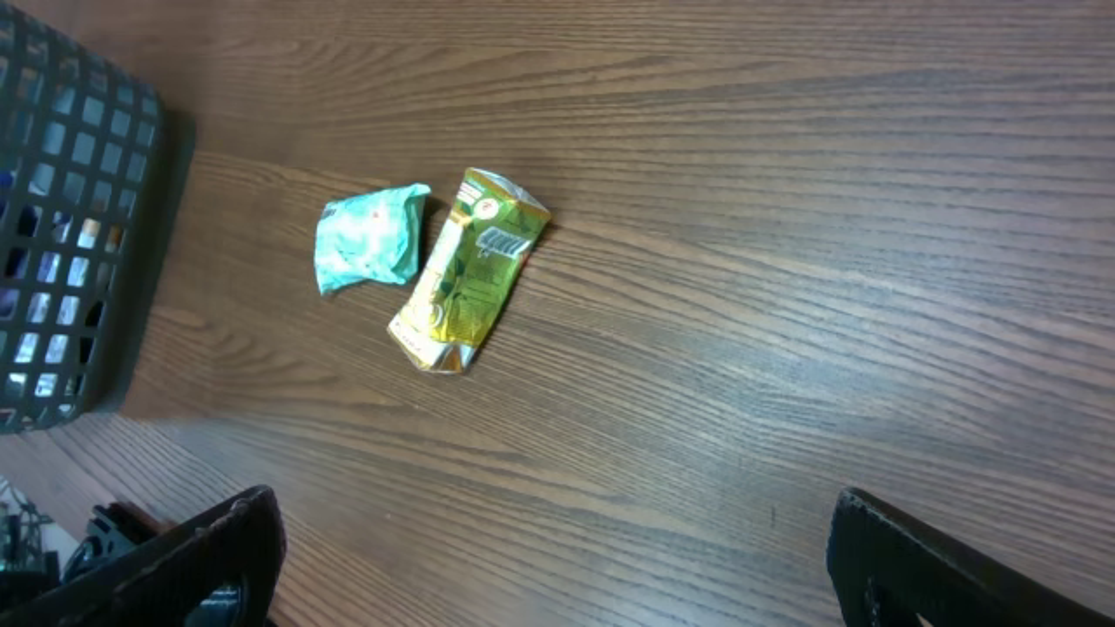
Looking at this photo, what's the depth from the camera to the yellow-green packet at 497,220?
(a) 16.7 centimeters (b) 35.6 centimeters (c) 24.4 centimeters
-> b
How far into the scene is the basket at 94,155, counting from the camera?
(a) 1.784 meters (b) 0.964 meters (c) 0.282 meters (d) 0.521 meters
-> d
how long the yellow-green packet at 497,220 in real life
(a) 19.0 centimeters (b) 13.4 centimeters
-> b
